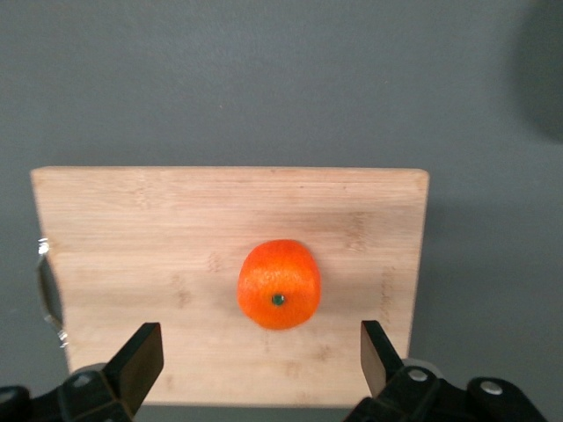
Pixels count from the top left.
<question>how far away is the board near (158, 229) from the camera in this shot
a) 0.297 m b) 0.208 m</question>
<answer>a</answer>
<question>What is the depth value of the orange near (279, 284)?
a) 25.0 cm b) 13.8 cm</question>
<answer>a</answer>
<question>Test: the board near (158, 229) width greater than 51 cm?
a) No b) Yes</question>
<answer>a</answer>
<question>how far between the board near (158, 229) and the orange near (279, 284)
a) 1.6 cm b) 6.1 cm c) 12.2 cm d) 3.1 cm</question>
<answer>c</answer>
